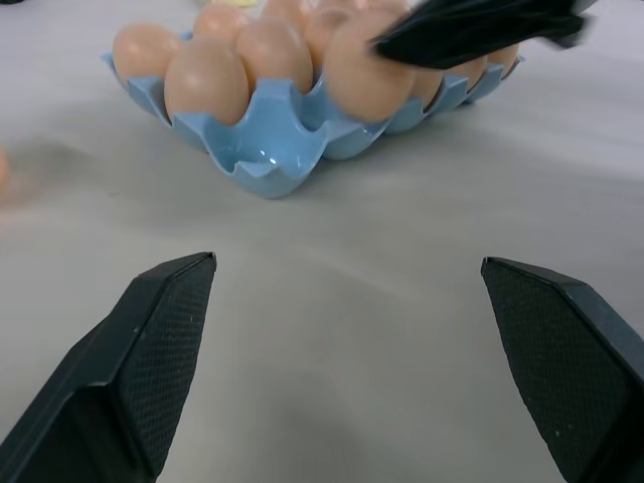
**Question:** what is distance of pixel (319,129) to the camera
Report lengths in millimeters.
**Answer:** 178 mm

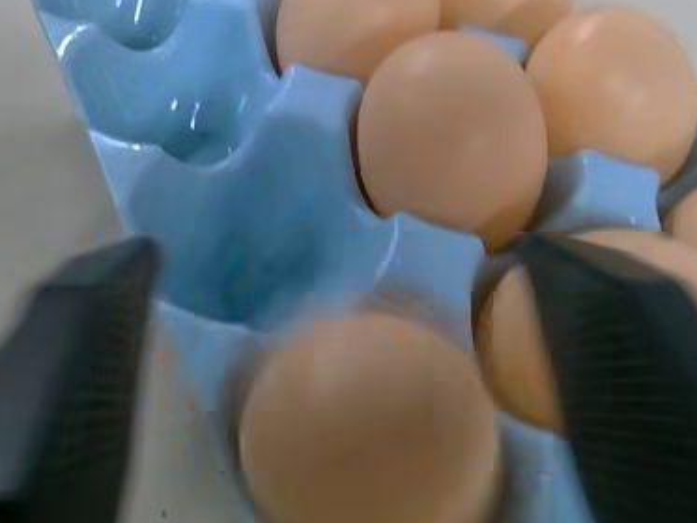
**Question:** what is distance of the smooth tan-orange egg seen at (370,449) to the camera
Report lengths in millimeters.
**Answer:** 102 mm

